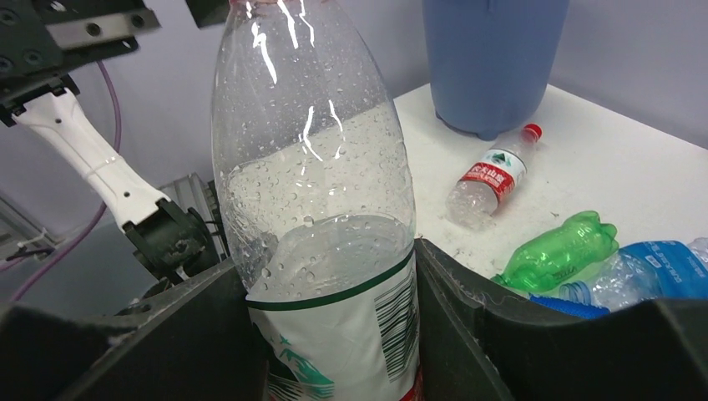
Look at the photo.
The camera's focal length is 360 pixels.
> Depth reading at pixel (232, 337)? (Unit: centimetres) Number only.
9.2
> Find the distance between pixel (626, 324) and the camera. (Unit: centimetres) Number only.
3.7
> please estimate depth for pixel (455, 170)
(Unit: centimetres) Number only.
63.1
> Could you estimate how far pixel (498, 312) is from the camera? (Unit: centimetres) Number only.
7.2
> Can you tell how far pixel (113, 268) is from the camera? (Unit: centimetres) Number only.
60.1
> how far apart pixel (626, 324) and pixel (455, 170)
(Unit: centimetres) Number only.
61.7
